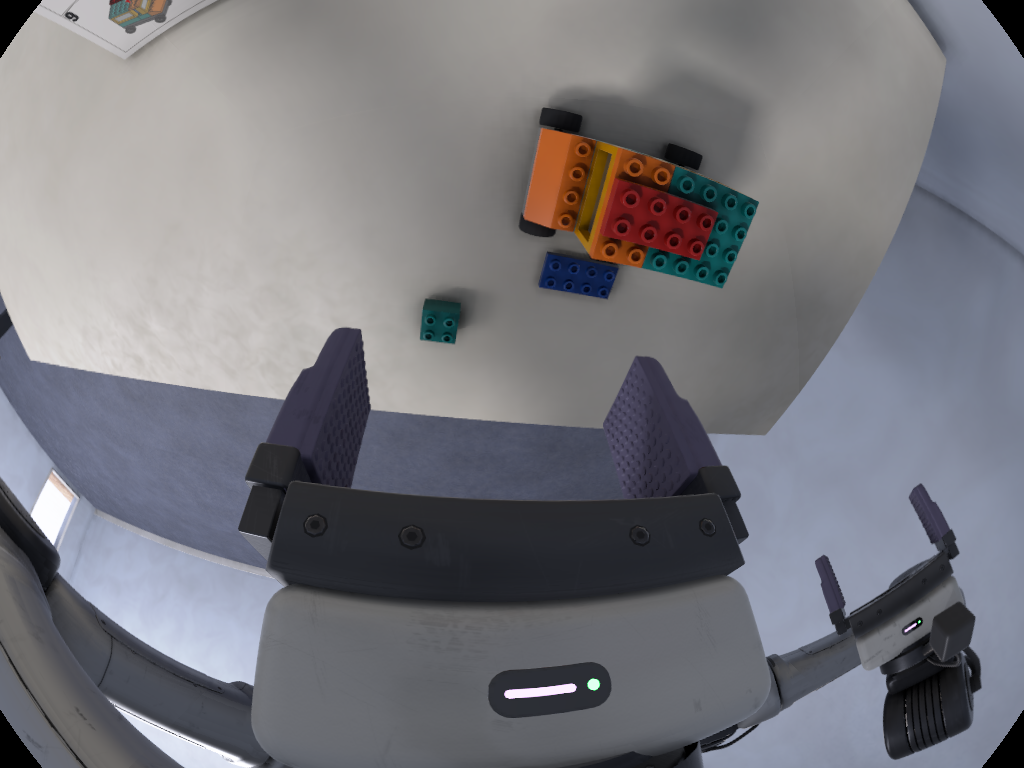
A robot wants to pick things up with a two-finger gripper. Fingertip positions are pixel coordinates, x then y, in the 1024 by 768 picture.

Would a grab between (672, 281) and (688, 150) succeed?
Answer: Yes

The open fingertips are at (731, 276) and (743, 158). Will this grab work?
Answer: No

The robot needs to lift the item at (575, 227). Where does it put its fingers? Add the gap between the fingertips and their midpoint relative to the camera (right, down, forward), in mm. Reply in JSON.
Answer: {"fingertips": [[624, 270], [664, 142]], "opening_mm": 86, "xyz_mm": [79, -104, 189]}

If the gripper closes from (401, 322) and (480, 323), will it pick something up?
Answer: Yes

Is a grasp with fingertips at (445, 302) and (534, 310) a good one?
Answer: No

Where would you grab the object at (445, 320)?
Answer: [[410, 314], [470, 322]]

